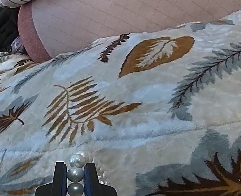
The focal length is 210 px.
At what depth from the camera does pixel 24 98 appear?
1.309 ft

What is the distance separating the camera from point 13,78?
1.735 ft

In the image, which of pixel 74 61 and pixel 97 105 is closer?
pixel 97 105

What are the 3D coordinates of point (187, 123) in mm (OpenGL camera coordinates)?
(80, -28, -233)

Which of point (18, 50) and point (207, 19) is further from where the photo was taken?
point (18, 50)

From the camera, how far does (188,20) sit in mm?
469

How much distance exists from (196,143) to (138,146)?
6.7 cm

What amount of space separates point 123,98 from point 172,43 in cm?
17.1

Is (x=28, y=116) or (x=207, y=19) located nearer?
(x=28, y=116)

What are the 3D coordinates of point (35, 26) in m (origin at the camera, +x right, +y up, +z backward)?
(-0.239, 0.217, -0.544)

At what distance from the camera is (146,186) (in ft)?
0.621

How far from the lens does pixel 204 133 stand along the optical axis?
0.707 feet

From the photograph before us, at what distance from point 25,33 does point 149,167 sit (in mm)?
558

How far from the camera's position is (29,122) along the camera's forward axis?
326mm

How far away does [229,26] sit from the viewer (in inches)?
14.78

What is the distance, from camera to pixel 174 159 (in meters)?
0.204

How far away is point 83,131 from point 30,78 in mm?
286
